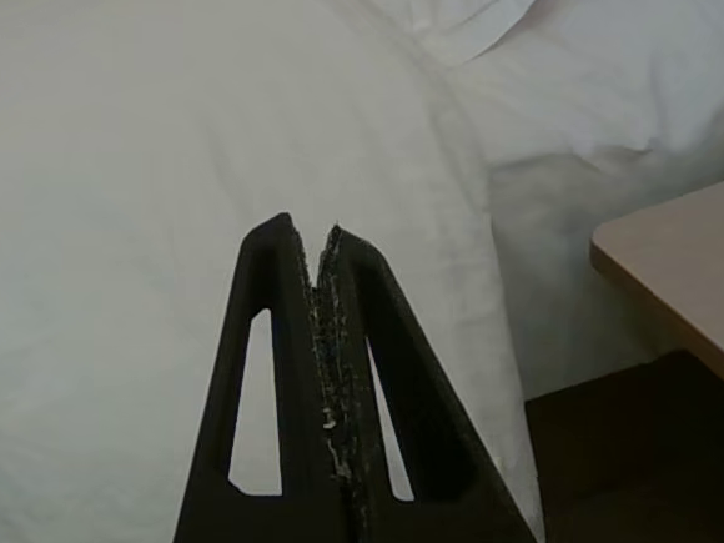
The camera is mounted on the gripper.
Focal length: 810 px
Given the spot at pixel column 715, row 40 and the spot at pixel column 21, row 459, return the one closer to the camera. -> Weighing the spot at pixel column 715, row 40 against the spot at pixel column 21, row 459 for camera distance, the nearer is the spot at pixel column 21, row 459.
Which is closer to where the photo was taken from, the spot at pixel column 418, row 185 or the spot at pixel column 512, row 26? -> The spot at pixel column 418, row 185 and the spot at pixel column 512, row 26 differ in depth, and the closer of them is the spot at pixel column 418, row 185.
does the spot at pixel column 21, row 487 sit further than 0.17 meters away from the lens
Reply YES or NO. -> YES.
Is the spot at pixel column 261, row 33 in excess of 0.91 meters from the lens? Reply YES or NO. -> NO.
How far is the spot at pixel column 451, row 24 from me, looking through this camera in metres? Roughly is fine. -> The camera is separated from the spot at pixel column 451, row 24 by 0.62 meters.
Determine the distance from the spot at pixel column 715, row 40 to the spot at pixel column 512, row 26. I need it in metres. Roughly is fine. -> A straight line from the spot at pixel column 715, row 40 to the spot at pixel column 512, row 26 would be 0.14 meters long.
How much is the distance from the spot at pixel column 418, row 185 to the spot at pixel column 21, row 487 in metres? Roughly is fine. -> Going straight from the spot at pixel column 418, row 185 to the spot at pixel column 21, row 487 covers 0.28 meters.
